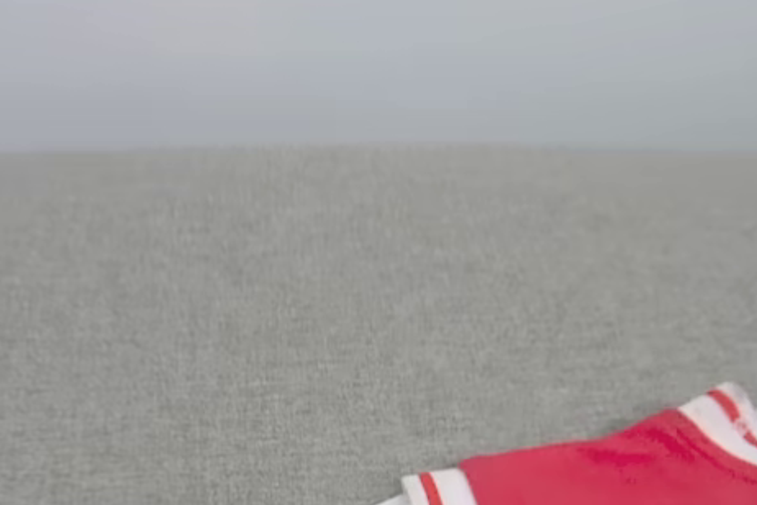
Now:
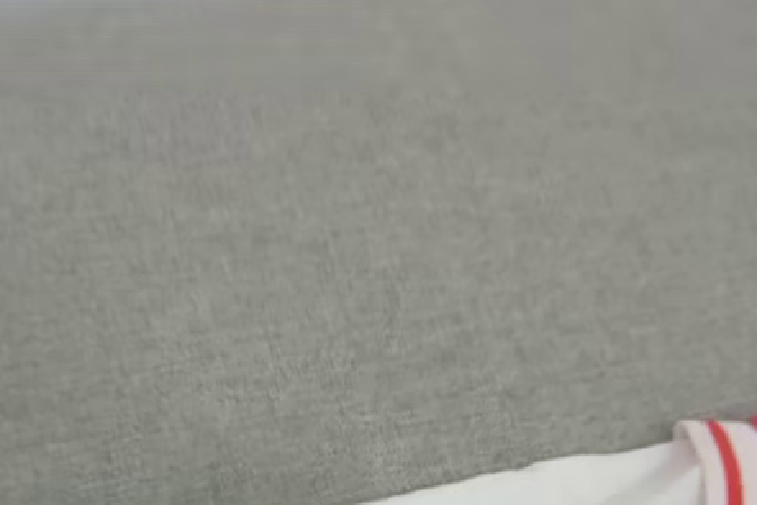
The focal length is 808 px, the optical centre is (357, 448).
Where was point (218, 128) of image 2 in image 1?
[431, 198]
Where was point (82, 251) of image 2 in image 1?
[338, 263]
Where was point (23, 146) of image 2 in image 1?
[297, 202]
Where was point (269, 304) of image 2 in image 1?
[469, 300]
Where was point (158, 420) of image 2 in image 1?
[391, 364]
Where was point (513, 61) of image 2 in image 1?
[642, 168]
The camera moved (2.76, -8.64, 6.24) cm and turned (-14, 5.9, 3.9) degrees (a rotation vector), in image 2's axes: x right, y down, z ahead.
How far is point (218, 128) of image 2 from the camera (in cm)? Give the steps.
Match in image 1: (431, 198)
Lens distortion: small
With the camera's turn undone = (431, 198) rotated by (14, -5.9, -3.9) degrees = (325, -42)
Parallax in y = -42 - 128 = -170 px
Pixels from centre = -42 - 448 = -490 px
Depth = (focal length · move down - pixels from centre · move ahead) / parallax = (808 · (-8.64) - (-490) · 6.24) / (-170) = (-6981.12 - (-3057.6)) / (-170) = -3923.52 / (-170) = 23.1 cm
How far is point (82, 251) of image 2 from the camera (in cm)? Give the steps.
Match in image 1: (338, 263)
Lens distortion: small
With the camera's turn undone = (338, 263) rotated by (14, -5.9, -3.9) degrees = (227, 40)
Parallax in y = 40 - 251 = -211 px
Pixels from centre = 40 - 448 = -408 px
Depth = (focal length · move down - pixels from centre · move ahead) / parallax = (808 · (-8.64) - (-408) · 6.24) / (-211) = (-6981.12 - (-2545.92)) / (-211) = -4435.2 / (-211) = 21.0 cm
